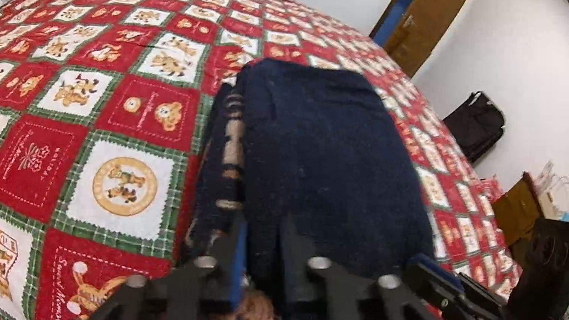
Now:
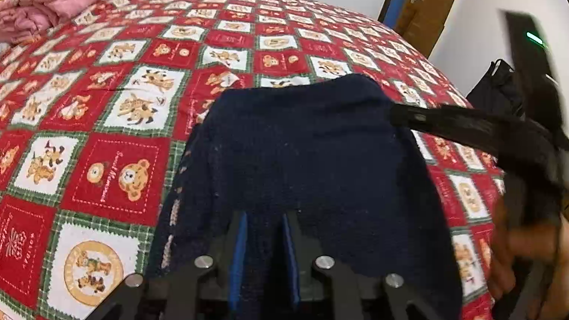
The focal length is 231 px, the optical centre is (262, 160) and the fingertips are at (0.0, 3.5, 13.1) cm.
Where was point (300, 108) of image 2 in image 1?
[316, 82]
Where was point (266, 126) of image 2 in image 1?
[294, 87]
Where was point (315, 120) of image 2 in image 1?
[327, 92]
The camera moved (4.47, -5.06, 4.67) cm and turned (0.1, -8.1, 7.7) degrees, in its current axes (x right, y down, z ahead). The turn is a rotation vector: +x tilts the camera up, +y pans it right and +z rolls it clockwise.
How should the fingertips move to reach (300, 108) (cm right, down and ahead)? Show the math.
In image 1: (316, 82)
Lens distortion: too large to triangulate
Depth: about 18.3 cm
Right of the camera: about 3.0 cm
Down from the camera: about -4.3 cm
Offset = (right, down, depth) - fingertips = (3.0, -4.3, 18.3) - (0.0, 3.5, 13.1) = (3.0, -7.8, 5.2) cm
If I closed now, would that point be between the fingertips? no
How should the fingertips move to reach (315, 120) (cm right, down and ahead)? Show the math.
In image 1: (327, 92)
Lens distortion: too large to triangulate
Depth: about 17.8 cm
Right of the camera: about 4.2 cm
Down from the camera: about -3.2 cm
Offset = (right, down, depth) - fingertips = (4.2, -3.2, 17.8) - (0.0, 3.5, 13.1) = (4.2, -6.7, 4.7) cm
If I closed now, would that point be between the fingertips? no
